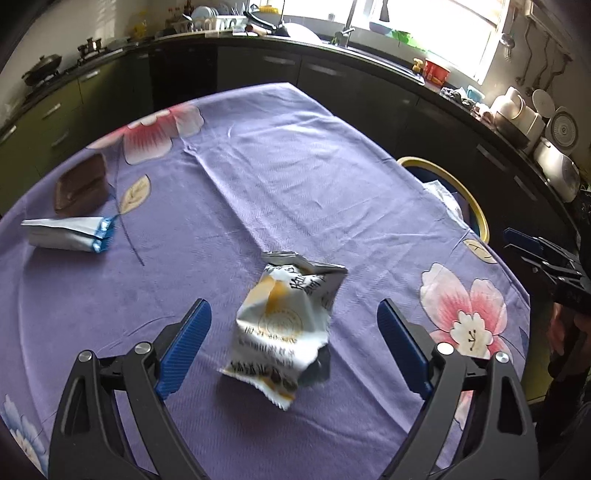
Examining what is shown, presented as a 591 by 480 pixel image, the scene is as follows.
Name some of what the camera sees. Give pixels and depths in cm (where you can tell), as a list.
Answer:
- crumpled snack wrapper (286, 328): 10.8 cm
- purple flowered tablecloth (295, 177): 22.0 cm
- brown tray (79, 184)

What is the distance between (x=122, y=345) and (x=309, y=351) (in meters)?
0.12

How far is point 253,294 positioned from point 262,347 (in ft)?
0.10

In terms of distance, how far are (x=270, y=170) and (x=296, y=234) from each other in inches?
3.20

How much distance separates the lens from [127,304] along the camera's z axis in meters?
0.12

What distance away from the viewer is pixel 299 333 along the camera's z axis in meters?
0.11

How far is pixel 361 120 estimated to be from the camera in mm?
668

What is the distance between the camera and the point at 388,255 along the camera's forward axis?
18.4 centimetres

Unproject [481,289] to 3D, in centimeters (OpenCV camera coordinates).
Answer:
(20.4, 5.2, 18.0)

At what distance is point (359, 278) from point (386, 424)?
4.39 inches

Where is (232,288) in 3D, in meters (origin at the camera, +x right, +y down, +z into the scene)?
(-0.040, 0.031, 0.145)

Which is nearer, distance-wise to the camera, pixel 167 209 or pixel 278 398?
pixel 278 398

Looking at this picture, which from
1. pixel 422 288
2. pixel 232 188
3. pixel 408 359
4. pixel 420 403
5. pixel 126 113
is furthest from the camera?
pixel 126 113

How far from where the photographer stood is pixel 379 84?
1.780ft

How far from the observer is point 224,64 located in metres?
0.70

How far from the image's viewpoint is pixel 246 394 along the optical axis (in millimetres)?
108

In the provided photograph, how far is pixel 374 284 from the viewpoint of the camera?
16.5 centimetres

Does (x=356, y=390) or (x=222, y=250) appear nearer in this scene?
(x=356, y=390)
